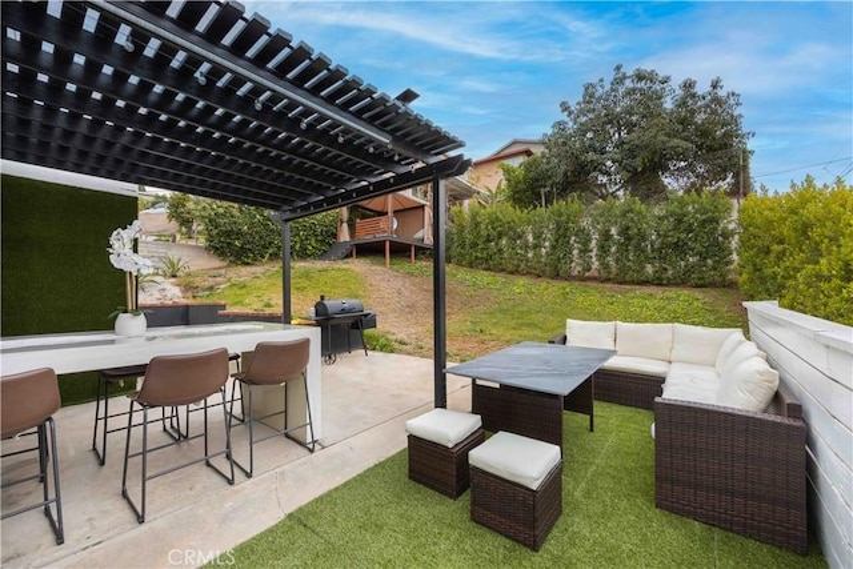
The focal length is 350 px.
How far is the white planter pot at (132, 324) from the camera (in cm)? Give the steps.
Opposite edges: (114, 324), (147, 324)
Actual span ≈ 27.3 cm
Span in the image = 147 − 114 = 33 px
Distance from the camera = focal length × actual span / span in the image = 350 × 27.3 / 33 = 289.5 cm
